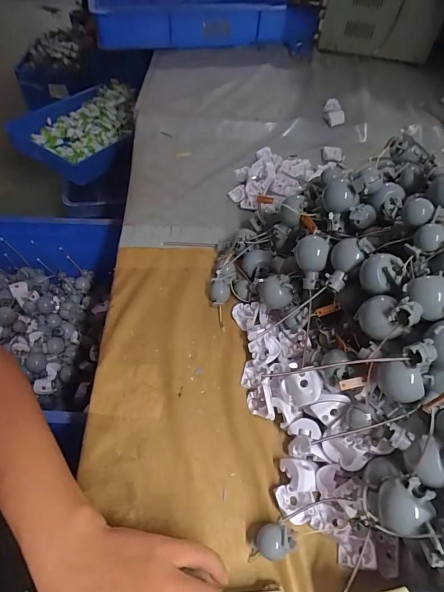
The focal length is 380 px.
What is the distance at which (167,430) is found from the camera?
370 millimetres

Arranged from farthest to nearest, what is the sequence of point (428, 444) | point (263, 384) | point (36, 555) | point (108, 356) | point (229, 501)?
point (108, 356) → point (263, 384) → point (229, 501) → point (428, 444) → point (36, 555)

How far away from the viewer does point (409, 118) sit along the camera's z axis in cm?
88.2

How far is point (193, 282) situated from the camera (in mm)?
490

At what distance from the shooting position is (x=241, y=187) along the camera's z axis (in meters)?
0.593

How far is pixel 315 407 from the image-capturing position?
1.108 ft

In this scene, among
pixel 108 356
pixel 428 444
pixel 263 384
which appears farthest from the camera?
pixel 108 356

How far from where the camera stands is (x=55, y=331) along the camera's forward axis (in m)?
0.799

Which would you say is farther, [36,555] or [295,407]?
[295,407]

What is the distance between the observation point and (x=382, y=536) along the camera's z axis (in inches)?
12.06

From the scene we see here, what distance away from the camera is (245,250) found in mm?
484

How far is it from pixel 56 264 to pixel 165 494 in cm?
69.4

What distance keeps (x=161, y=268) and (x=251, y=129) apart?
1.531ft

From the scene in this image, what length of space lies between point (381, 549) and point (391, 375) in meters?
0.145

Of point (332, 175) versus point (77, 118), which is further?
point (77, 118)

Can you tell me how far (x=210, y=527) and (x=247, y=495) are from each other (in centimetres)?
4.1

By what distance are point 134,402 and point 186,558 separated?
0.167 meters

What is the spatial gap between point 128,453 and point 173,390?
0.074 m

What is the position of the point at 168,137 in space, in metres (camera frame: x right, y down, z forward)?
(-0.114, -0.338, 0.803)

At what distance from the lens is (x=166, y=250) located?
1.739ft

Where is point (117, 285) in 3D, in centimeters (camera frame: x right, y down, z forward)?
(-13.5, -1.3, 48.7)

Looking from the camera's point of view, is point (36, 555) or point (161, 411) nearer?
point (36, 555)

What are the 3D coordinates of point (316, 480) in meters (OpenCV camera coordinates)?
(0.083, 0.162, 0.330)
